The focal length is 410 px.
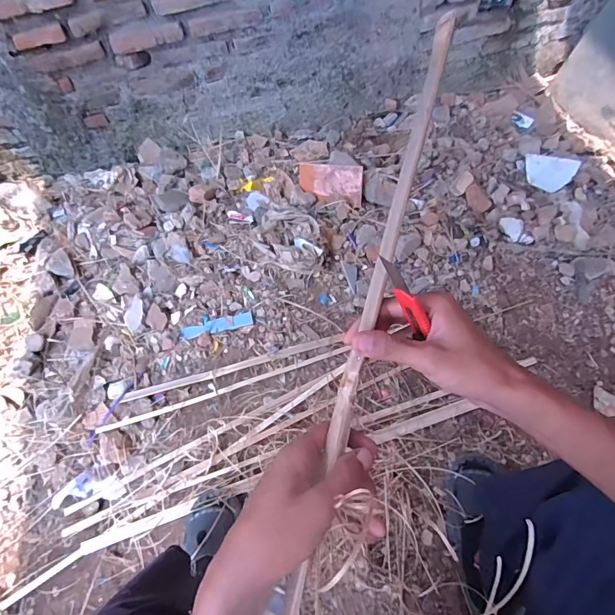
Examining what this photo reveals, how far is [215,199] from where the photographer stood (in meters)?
1.305

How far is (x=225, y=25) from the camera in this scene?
123.4cm

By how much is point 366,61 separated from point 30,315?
130.1 cm

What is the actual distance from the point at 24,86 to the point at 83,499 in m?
1.176

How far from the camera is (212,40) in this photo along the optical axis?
4.121ft

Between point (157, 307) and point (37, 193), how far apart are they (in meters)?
0.686

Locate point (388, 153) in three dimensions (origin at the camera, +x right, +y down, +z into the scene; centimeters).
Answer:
(27.2, -51.7, 139.3)

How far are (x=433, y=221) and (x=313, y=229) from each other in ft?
1.216

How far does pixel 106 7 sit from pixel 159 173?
0.451 meters

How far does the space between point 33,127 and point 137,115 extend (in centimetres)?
31.7

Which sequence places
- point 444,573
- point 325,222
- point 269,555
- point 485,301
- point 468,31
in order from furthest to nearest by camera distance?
1. point 468,31
2. point 325,222
3. point 485,301
4. point 444,573
5. point 269,555

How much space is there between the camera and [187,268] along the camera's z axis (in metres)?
1.178

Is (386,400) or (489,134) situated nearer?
(386,400)

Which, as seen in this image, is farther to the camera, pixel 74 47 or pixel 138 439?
pixel 74 47

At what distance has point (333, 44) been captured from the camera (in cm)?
133.1

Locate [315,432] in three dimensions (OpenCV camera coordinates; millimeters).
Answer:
(7, 105, 346)

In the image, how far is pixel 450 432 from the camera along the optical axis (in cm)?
92.2

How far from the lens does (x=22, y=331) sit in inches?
44.85

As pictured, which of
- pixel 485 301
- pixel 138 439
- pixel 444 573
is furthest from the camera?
pixel 485 301

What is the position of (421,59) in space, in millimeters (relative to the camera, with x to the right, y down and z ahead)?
(387, -839, 1407)

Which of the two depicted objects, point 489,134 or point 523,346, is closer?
point 523,346

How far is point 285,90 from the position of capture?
1414 mm

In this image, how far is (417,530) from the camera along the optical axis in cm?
84.1
